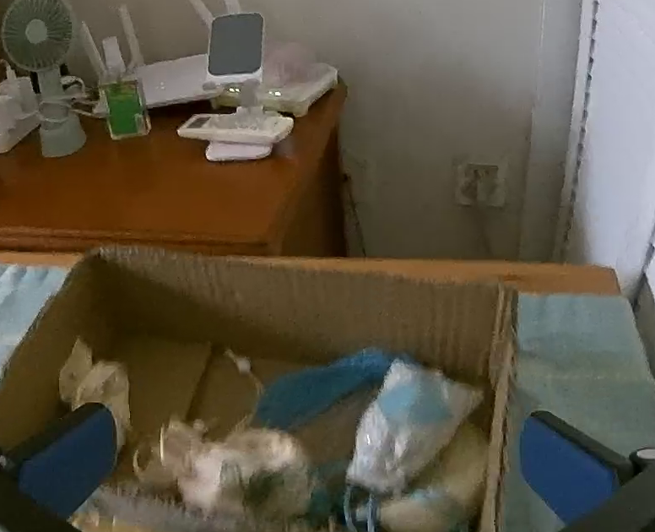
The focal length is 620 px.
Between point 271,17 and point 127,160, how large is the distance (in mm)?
312

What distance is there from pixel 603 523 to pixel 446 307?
0.761ft

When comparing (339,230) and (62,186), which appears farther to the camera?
(339,230)

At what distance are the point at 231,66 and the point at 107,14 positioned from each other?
0.349 meters

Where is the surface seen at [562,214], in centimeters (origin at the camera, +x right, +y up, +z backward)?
(35.6, 7.9, -91.0)

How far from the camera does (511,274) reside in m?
0.406

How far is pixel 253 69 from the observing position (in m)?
0.674

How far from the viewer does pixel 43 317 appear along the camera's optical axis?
0.298 metres

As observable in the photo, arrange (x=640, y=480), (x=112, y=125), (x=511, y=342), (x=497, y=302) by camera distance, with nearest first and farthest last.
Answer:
(x=640, y=480) → (x=511, y=342) → (x=497, y=302) → (x=112, y=125)

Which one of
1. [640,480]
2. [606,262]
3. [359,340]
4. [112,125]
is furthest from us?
[112,125]

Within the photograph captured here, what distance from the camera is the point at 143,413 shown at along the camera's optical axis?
0.322 m

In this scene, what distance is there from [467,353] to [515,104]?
66.5 centimetres

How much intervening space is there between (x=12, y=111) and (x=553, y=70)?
2.480 feet

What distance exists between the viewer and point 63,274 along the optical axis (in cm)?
44.7

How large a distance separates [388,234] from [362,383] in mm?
739

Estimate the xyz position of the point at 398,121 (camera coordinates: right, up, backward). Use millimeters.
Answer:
(107, 217, -927)

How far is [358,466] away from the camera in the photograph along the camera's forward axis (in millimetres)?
260

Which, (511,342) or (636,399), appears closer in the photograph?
(511,342)

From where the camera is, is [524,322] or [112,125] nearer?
[524,322]

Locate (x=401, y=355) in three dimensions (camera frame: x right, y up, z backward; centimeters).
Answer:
(3.8, -4.6, -32.0)

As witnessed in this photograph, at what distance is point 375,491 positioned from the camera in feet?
0.826

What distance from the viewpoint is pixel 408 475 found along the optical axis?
258 millimetres

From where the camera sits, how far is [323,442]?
303 millimetres
